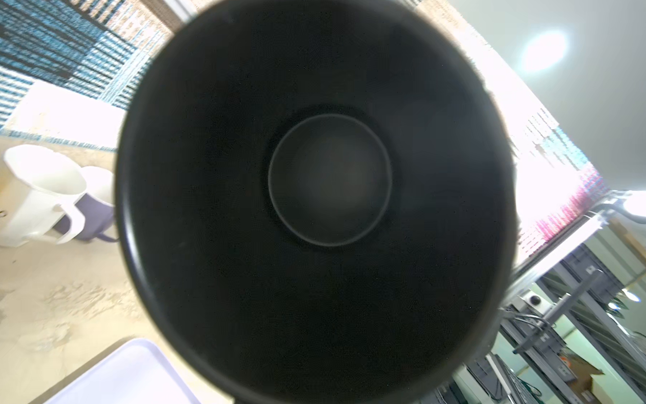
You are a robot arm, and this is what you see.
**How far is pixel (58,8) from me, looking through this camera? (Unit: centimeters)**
34.9 cm.

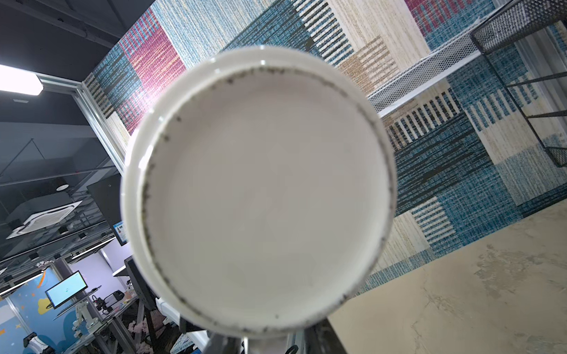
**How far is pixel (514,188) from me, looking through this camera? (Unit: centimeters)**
58.3 cm.

